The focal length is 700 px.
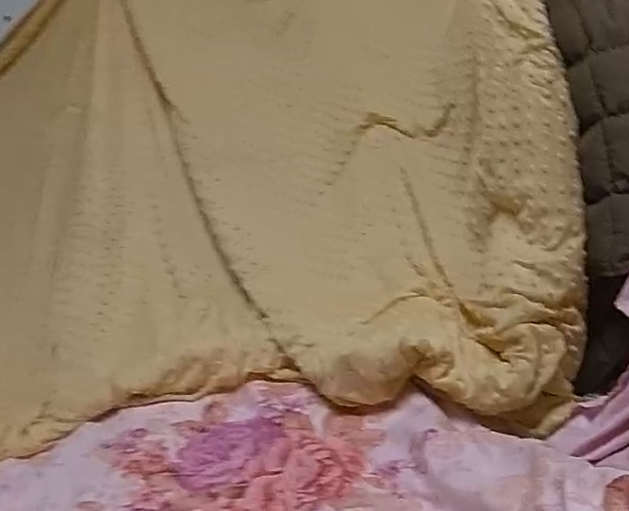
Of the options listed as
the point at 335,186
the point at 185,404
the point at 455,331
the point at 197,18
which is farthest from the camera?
the point at 197,18

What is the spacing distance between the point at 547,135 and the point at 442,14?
0.446 metres

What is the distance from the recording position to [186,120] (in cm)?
120.0

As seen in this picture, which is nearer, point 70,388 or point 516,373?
point 516,373

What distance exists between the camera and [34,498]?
75.7cm

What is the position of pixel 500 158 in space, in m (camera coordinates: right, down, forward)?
(0.229, -0.128, 0.851)

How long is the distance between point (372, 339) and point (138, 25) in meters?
0.859

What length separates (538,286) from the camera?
775 mm

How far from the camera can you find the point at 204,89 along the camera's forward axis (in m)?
1.227

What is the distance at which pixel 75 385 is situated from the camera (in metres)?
0.936

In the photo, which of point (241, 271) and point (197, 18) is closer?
point (241, 271)

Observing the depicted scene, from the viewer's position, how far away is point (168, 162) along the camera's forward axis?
1.188 metres

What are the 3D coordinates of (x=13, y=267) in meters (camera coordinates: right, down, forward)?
(-0.559, 0.003, 1.233)

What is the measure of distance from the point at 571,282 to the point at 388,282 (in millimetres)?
268

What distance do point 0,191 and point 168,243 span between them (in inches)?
18.38

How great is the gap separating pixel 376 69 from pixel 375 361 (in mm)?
598

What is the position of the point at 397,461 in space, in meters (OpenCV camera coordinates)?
(0.089, 0.212, 0.706)

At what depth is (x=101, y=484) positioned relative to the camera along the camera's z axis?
0.762m

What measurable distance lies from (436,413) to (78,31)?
1081mm

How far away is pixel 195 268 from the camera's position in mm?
1061

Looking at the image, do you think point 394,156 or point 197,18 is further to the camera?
point 197,18

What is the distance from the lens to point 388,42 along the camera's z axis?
46.63 inches

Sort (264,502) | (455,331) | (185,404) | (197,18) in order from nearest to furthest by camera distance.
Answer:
(264,502) → (455,331) → (185,404) → (197,18)
